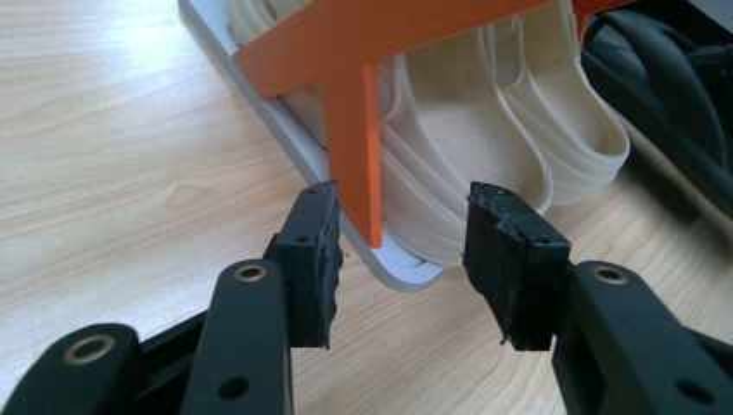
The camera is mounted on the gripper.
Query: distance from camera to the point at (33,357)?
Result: 13.2 centimeters
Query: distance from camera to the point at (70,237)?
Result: 15.6 centimeters
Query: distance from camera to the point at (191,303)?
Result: 16.0 centimeters
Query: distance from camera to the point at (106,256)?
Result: 15.7 centimeters
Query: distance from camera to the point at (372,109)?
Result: 15.9 centimeters
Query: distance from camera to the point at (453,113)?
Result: 22.6 centimeters
